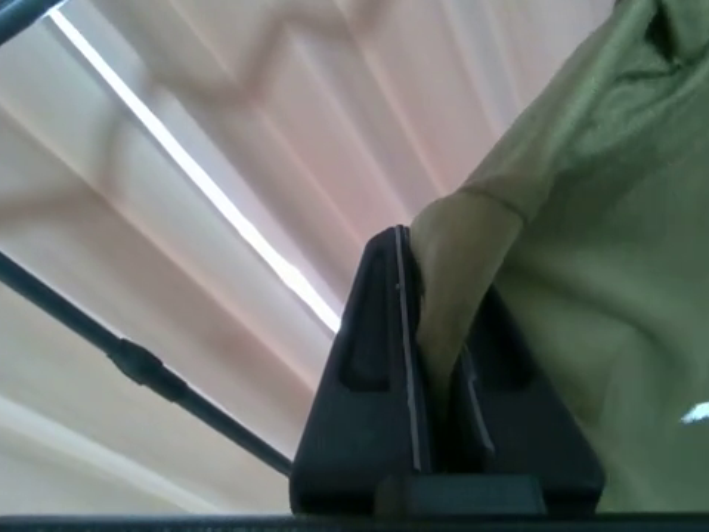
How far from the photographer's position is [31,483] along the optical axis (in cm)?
80.9

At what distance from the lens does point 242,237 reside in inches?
26.23

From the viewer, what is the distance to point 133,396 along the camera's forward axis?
0.783 meters

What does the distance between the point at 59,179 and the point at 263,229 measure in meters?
0.244

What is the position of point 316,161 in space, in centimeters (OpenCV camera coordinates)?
(-5.3, -14.9, 69.6)

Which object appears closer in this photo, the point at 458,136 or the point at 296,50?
the point at 296,50

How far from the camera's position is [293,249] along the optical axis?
690 mm

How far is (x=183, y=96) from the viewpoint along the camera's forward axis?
54.5 cm

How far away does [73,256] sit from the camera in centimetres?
61.6

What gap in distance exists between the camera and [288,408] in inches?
36.61

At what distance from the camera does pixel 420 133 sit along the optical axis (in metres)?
0.758

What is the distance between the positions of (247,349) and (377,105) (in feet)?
1.481

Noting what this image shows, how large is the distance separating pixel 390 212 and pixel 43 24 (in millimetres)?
494

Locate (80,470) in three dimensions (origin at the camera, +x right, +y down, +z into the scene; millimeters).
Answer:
(-460, 345, 837)

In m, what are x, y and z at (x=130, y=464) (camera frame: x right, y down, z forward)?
(-0.368, 0.328, 0.817)

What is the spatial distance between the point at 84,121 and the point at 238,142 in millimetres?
164

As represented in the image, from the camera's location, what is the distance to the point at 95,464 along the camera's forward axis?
0.821 metres

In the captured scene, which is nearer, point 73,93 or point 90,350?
point 73,93

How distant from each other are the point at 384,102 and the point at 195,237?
1.087 ft

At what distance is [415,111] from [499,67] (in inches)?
5.68

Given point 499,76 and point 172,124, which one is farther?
point 499,76
